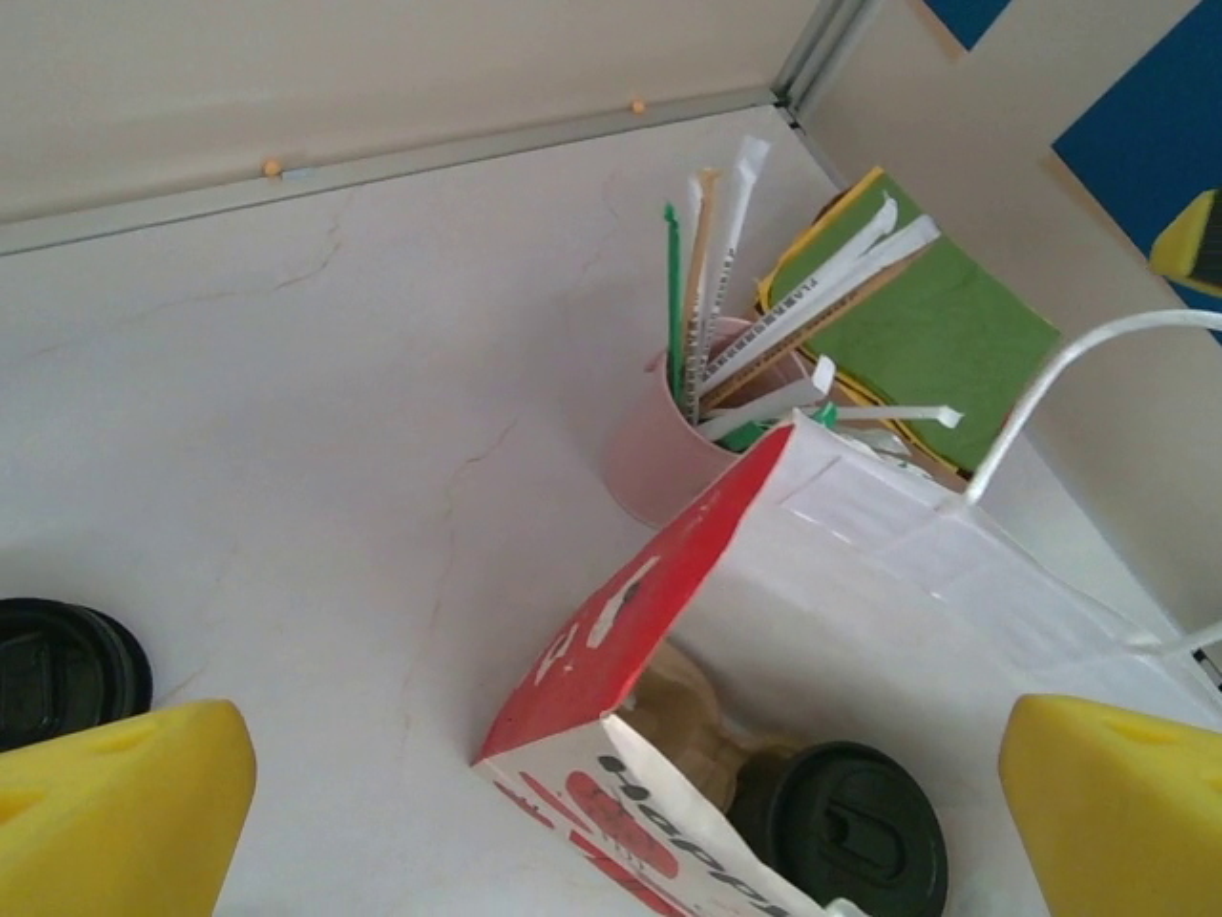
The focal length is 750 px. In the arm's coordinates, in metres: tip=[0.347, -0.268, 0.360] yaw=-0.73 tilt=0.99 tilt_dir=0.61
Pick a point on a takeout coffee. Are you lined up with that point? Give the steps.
Takeout coffee: pixel (842, 822)
Where the gripper would land, going straight down: (410, 839)
Error right in the image: about 0.171 m
Error up in the image: about 0.003 m
Image right, in the arm's axes = (cos(yaw), sin(yaw)) = (cos(-0.73), sin(-0.73)) = (0.745, -0.667)
Image up, in the arm's axes = (-sin(yaw), cos(yaw)) = (0.667, 0.745)
Move = error right * image right + error up * image up = 0.171 * (0.745, -0.667) + 0.003 * (0.667, 0.745) = (0.129, -0.112) m
New position = tip + move = (0.347, -0.268) + (0.129, -0.112) = (0.476, -0.380) m
Length of the move = sqrt(0.129^2 + (-0.112)^2) = 0.171 m
Lined up (within 0.02 m)? 0.171 >= 0.02, so no
